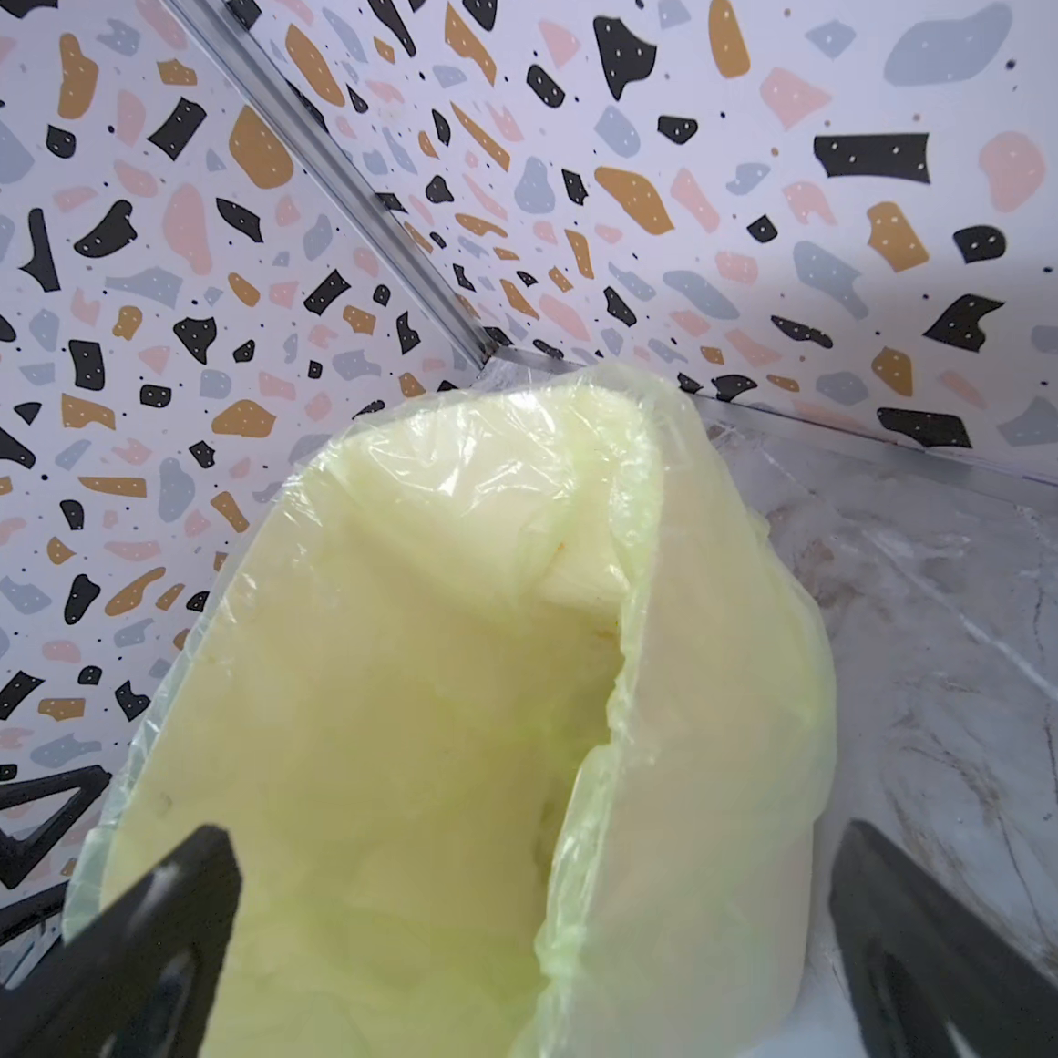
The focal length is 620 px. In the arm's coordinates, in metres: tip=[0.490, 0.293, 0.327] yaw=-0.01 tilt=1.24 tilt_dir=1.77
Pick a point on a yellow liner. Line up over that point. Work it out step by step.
Yellow liner: pixel (430, 672)
Where the gripper would land: (861, 1000)
Error right in the picture ≈ -0.149 m
Error up in the picture ≈ 0.132 m
Picture right, in the arm's axes = (cos(yaw), sin(yaw)) = (cos(-0.01), sin(-0.01)) = (1.000, -0.010)
Picture up, in the arm's axes = (-sin(yaw), cos(yaw)) = (0.010, 1.000)
Move = error right * picture right + error up * picture up = -0.149 * (1.000, -0.010) + 0.132 * (0.010, 1.000) = (-0.148, 0.133) m
Target = tip + move = (0.490, 0.293) + (-0.148, 0.133) = (0.342, 0.426) m
Distance to move = sqrt((-0.148)^2 + 0.133^2) = 0.199 m
Lined up before the move (within 0.02 m)? 0.199 >= 0.02, so no
